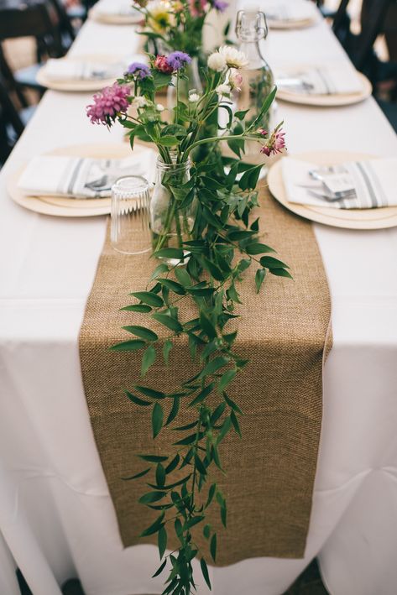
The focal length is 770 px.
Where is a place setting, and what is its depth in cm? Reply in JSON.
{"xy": [321, 84], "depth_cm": 187.3}
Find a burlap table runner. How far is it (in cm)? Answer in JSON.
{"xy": [256, 391], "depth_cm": 127.6}
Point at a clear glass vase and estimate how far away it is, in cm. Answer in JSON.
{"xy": [172, 206], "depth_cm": 124.6}
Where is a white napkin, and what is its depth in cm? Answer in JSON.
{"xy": [81, 174], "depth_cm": 149.0}
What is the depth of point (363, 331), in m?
1.224
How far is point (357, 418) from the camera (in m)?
1.310
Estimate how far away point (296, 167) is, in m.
1.515
